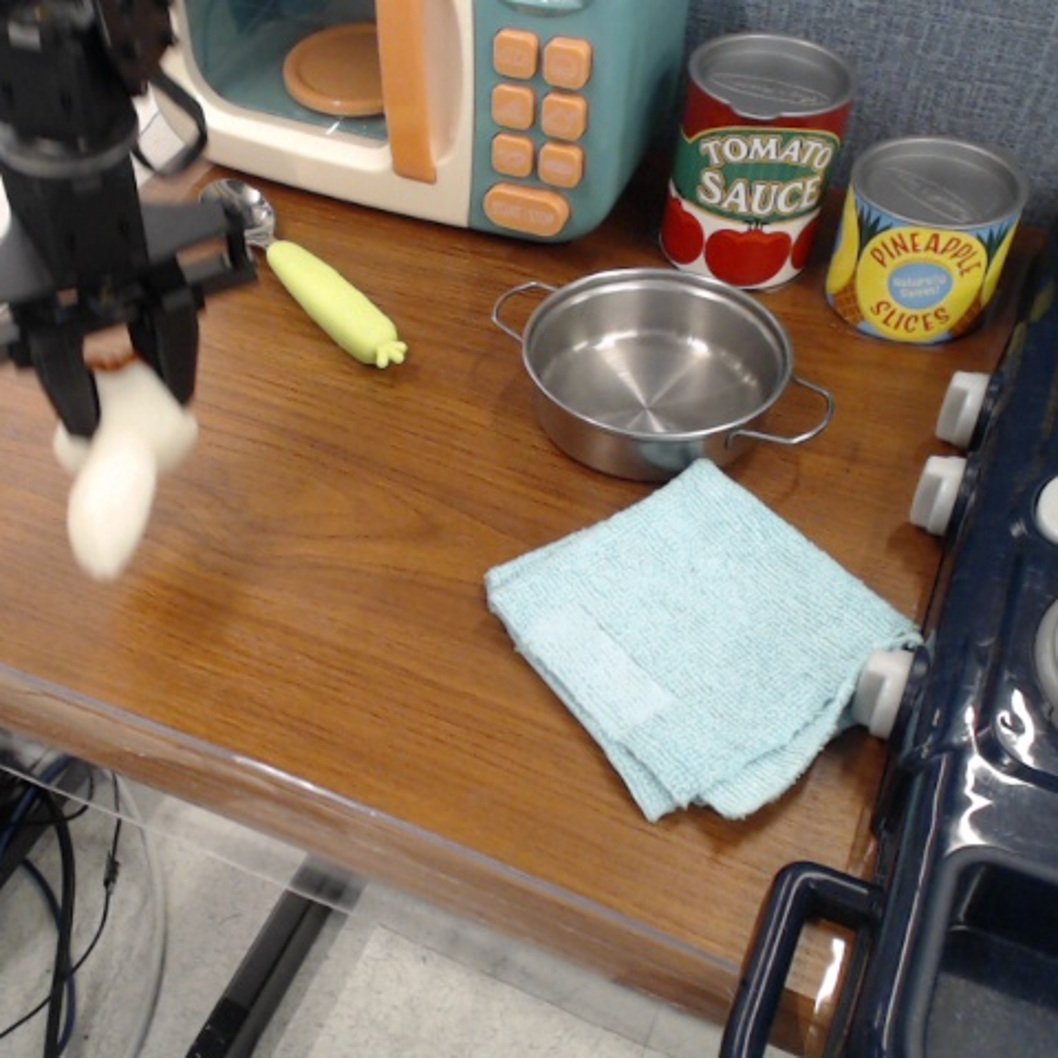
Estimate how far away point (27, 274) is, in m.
0.398
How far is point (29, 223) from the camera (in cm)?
40.0
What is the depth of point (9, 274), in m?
0.398
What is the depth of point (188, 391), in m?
0.451
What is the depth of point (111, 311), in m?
0.420
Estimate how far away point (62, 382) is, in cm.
41.6
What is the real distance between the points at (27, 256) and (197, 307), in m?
0.053
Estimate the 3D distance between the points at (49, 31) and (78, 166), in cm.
3.5
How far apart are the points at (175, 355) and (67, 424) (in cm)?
4.1
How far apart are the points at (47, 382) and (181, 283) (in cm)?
5.2
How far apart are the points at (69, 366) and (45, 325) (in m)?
0.015
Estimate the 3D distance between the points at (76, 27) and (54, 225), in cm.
5.9
